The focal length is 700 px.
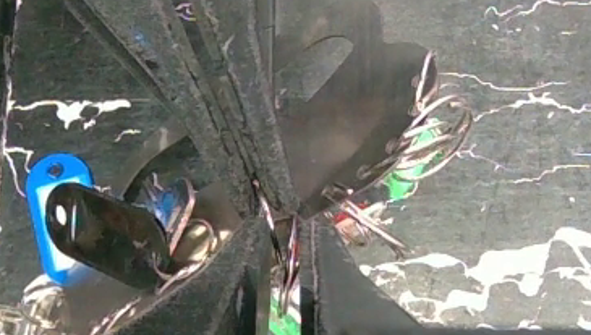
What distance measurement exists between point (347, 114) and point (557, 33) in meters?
0.092

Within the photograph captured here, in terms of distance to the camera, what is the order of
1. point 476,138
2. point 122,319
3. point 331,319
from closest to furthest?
point 331,319 < point 122,319 < point 476,138

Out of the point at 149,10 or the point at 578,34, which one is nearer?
the point at 149,10

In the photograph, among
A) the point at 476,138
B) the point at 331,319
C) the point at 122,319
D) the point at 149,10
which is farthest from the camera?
the point at 476,138

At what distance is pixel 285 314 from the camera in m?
0.239

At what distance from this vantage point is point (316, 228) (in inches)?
5.30

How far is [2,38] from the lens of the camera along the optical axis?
27.0 centimetres

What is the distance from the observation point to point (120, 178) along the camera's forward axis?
9.96 inches

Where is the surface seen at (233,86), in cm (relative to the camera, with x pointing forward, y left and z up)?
(13.8, 1.2, 1.6)

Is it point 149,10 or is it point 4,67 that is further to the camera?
point 4,67

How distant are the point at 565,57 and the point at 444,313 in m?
0.112

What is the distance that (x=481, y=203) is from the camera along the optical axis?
0.829 feet

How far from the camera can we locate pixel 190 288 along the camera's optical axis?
102 millimetres

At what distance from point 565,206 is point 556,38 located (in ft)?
0.224

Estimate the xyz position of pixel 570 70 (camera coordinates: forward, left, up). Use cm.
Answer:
(26.9, -10.7, 3.8)

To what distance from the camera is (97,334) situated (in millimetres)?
235

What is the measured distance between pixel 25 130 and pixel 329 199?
0.373 feet

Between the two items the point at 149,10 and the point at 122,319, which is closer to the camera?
the point at 149,10

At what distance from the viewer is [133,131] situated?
0.258 metres

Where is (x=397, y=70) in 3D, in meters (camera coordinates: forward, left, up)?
(0.267, -0.039, 0.037)

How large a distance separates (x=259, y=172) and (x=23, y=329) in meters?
0.134

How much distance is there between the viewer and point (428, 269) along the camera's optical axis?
0.806 feet
